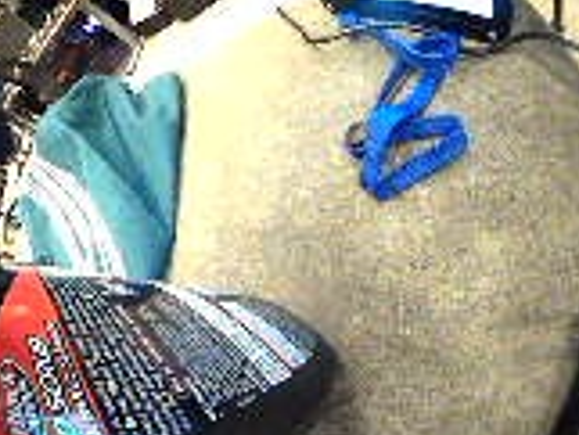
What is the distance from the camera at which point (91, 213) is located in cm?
20.1

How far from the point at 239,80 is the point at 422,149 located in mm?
155

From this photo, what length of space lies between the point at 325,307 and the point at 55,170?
269 millimetres

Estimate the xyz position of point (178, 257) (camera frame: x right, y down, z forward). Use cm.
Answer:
(-8.1, 3.1, 19.1)

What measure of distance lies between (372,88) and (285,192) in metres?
0.084

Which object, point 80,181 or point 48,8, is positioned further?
point 48,8

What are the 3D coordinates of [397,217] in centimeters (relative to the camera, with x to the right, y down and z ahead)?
(5.4, 0.1, 13.7)

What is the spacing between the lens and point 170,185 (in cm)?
20.3

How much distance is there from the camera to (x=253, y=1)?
1078 millimetres

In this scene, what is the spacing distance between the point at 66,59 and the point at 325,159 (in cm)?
249.4

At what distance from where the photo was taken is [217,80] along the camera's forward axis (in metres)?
0.222

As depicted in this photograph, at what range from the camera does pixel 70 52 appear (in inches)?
56.57

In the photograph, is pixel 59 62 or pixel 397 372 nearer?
pixel 397 372

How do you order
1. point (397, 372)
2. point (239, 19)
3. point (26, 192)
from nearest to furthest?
point (397, 372)
point (26, 192)
point (239, 19)

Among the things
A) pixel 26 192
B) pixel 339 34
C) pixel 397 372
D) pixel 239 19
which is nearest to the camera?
pixel 397 372

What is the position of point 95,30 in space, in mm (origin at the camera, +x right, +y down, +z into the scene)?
(-1599, -1613, 1568)

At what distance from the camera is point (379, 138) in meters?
0.124

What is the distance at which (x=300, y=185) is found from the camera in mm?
165

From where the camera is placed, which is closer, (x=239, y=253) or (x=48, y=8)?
(x=239, y=253)

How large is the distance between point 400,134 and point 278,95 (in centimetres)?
9.4

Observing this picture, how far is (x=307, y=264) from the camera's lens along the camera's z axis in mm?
152

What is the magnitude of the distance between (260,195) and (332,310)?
0.081 meters

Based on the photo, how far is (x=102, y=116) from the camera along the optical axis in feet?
0.683
